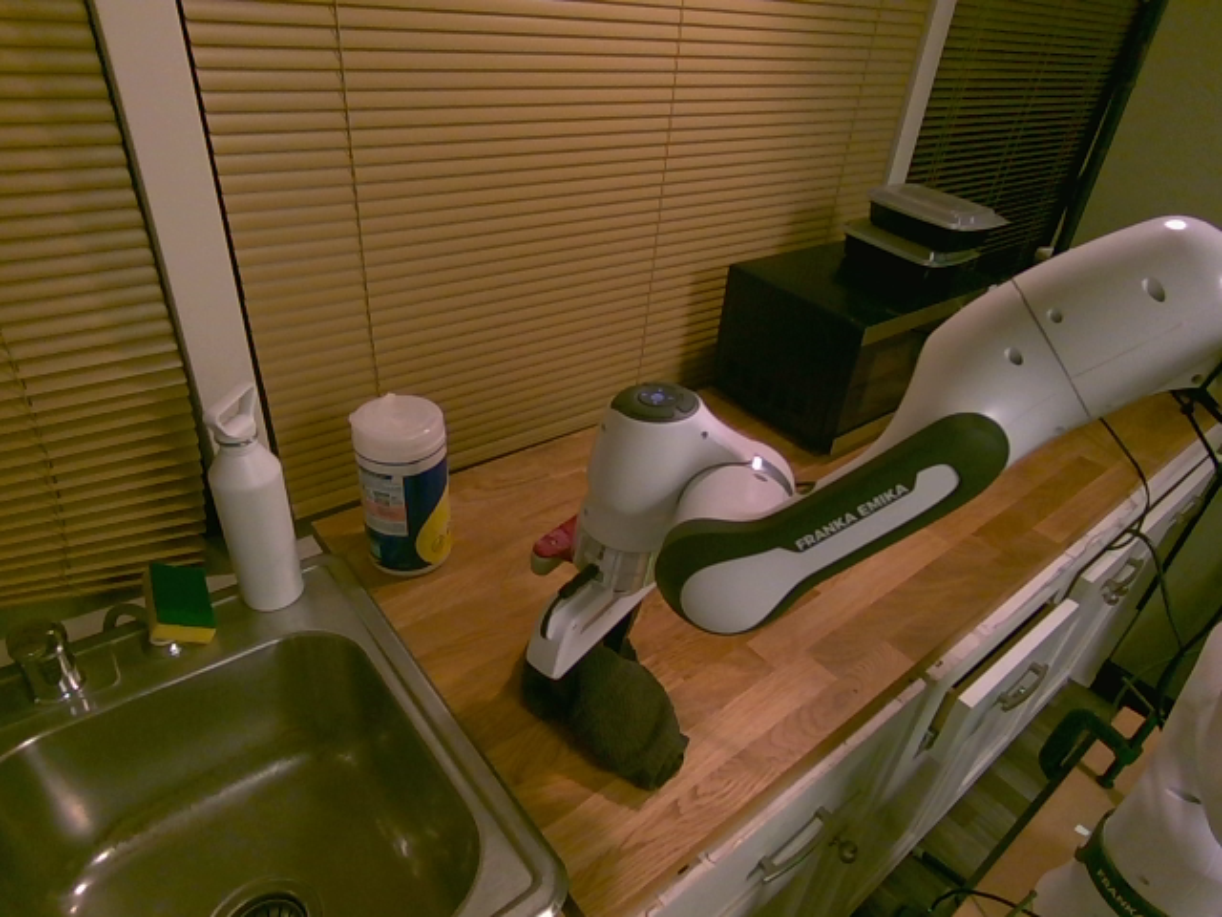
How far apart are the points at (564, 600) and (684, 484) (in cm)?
14.2
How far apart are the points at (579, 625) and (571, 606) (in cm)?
1.8
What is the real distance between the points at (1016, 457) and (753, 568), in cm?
18.8
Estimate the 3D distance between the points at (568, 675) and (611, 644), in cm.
10.7
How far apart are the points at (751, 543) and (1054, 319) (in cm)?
23.6
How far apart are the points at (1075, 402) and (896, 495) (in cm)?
12.5
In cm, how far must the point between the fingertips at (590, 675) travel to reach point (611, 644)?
4.2
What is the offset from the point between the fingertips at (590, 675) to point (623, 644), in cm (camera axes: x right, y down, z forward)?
3.5, -3.0, 1.1
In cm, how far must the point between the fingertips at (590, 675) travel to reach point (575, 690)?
5.4
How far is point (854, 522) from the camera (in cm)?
51.0
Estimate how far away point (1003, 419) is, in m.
0.487
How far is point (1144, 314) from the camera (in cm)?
45.1
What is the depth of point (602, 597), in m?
0.676
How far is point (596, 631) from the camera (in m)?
0.706
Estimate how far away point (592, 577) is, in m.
0.669
